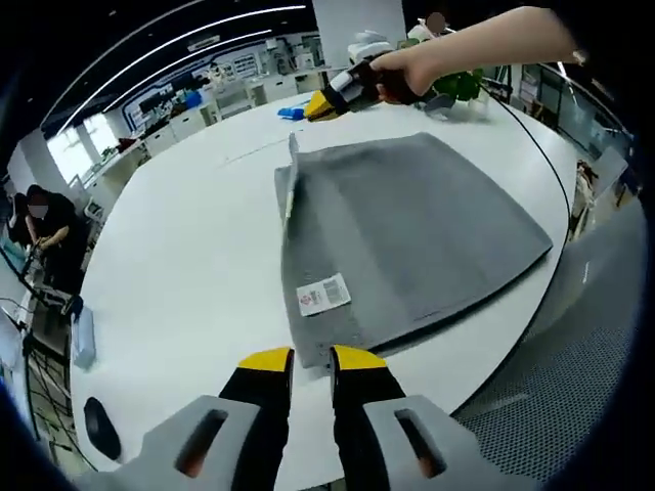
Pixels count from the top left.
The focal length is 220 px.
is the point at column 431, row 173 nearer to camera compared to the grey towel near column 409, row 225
nope

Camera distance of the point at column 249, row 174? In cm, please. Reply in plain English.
From the viewpoint of this photo, the point at column 249, row 174 is 38.5 centimetres away.

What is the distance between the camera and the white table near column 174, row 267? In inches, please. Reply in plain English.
The camera sees the white table near column 174, row 267 at a depth of 10.2 inches.

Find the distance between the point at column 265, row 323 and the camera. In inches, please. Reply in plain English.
The distance from the camera to the point at column 265, row 323 is 7.7 inches.

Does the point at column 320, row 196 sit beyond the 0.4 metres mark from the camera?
nope

